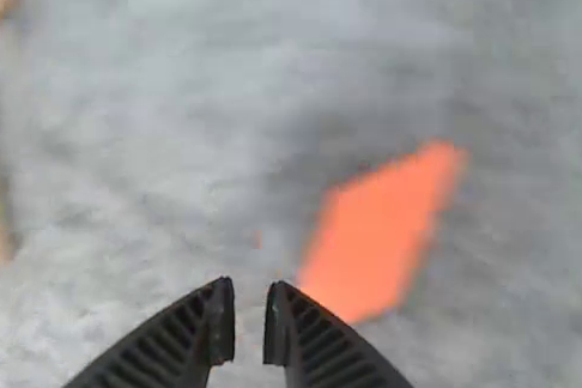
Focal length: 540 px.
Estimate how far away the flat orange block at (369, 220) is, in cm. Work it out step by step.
True size ≈ 3.3 cm
Edge pixels: (326, 200), (426, 246)
Size in the image = √((426 − 326)² + (246 − 200)²) = 110 px
Depth = focal length × true size / size in the image = 540 × 3.3 / 110 = 16.2 cm
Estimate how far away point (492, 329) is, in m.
0.166
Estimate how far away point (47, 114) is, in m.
0.158
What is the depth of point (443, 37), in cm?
15.5
